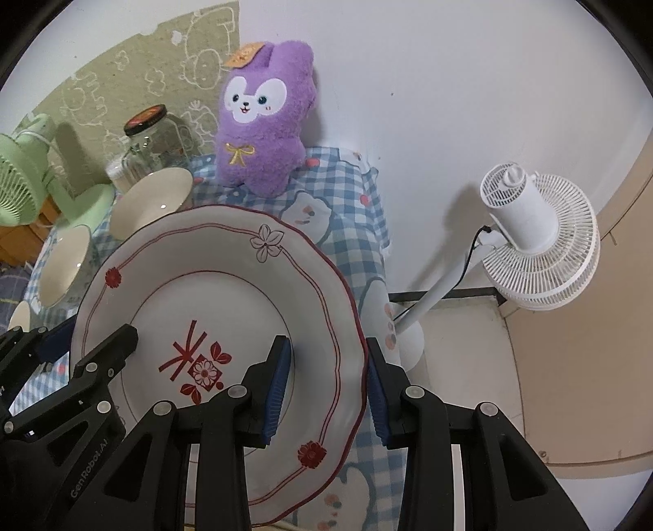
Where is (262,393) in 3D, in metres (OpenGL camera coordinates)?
(-0.021, -0.039, -0.078)

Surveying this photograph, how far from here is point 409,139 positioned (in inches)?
15.09

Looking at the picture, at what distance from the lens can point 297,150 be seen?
29.0 cm

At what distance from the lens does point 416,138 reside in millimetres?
380

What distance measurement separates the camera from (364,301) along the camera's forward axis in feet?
0.836

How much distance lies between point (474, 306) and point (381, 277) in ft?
3.345

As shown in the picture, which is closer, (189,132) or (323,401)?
(323,401)

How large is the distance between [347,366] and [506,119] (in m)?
0.525

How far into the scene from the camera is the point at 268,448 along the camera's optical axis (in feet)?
0.331

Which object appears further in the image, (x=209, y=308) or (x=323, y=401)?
(x=209, y=308)

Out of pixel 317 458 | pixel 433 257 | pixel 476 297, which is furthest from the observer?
pixel 476 297

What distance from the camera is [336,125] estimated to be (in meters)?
0.360

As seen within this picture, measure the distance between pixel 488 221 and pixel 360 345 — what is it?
2.184 feet

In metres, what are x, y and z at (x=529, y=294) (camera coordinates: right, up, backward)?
(0.357, -0.024, -0.330)

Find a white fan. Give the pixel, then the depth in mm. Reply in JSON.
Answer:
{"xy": [539, 245], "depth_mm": 321}

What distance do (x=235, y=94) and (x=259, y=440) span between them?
0.339 metres

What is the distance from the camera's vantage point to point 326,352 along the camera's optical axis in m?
0.107

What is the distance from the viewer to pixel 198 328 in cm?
12.8
